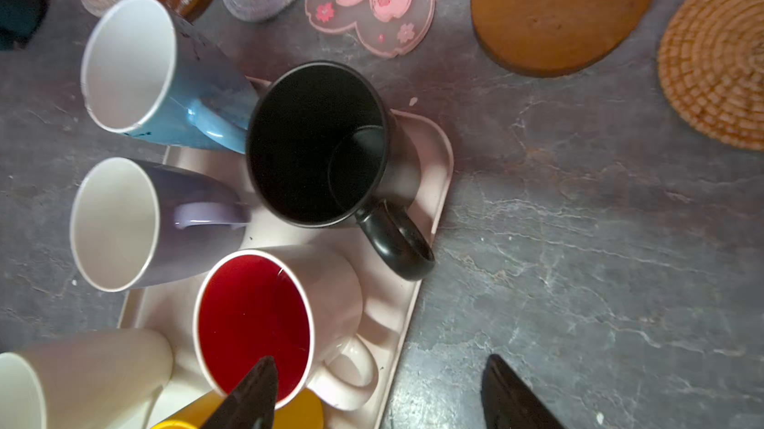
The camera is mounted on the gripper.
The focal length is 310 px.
[request] Tell me the sideways distance I'd have to cover to line up with the wicker coaster @ x=738, y=58. Answer in a sentence.
[reply] The lateral offset of the wicker coaster @ x=738, y=58 from the gripper fingertips is 21.1 cm to the right.
[request] The gripper needs to line up with the black mug @ x=332, y=156; what side-to-side move does that take? Answer in a sentence.
[reply] With respect to the gripper tips, the lateral displacement of the black mug @ x=332, y=156 is 3.6 cm to the left.
[request] How far off is the wicker coaster @ x=738, y=58 from whoever took this picture? Answer in a sentence.
[reply] From the lens, the wicker coaster @ x=738, y=58 is about 18.0 cm away.
[request] Would the gripper still be short of the black mug @ x=332, y=156 after advancing 10 cm in the direction it points?
[reply] Yes.
[request] quick one: wrist camera frame, up or down for the fingers to point at the wicker coaster @ x=738, y=58
Answer in a sentence.
[reply] For pointing at the wicker coaster @ x=738, y=58, the required shift in the wrist image is up.
